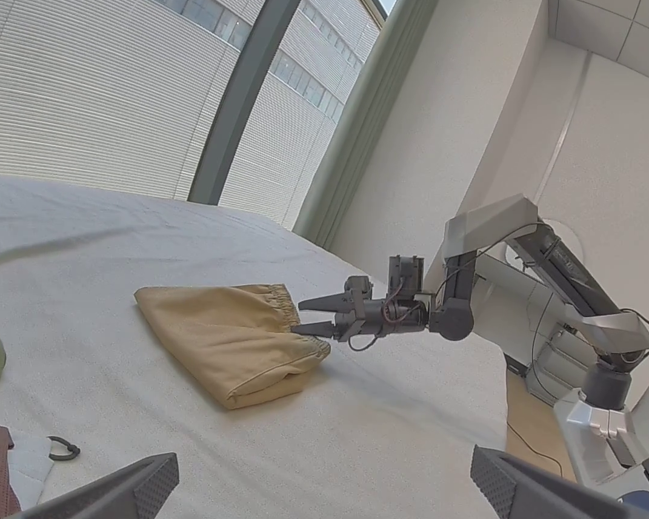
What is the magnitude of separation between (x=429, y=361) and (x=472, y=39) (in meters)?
2.403

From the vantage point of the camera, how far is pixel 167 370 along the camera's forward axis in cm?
33.9

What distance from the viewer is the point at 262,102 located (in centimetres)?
159.7

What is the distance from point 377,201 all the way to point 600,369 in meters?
1.995

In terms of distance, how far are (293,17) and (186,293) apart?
170.5 centimetres

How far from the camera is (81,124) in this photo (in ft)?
3.201

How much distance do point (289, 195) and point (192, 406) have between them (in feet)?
6.186

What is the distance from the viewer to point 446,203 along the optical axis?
6.913 feet

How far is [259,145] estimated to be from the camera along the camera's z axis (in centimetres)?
171.6

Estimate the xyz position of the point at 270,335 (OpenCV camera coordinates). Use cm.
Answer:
(-7.9, 11.0, 44.6)

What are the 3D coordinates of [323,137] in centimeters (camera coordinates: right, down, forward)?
(-0.6, -83.7, 210.9)

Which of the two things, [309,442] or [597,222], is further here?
[597,222]

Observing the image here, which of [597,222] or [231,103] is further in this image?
[597,222]

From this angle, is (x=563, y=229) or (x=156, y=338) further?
(x=563, y=229)

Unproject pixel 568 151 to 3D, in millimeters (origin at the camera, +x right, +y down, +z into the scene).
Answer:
(2076, -977, 2245)

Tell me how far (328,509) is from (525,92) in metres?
3.139

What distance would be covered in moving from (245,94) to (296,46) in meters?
0.480

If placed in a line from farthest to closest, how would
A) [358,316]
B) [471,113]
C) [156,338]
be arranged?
[471,113] > [358,316] > [156,338]

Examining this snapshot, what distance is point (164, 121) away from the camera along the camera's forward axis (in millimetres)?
1276

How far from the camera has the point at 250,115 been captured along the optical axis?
1581mm

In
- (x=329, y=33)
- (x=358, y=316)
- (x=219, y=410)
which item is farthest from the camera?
(x=329, y=33)

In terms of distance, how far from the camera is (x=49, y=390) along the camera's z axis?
0.748 ft

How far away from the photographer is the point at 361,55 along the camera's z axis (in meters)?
2.041
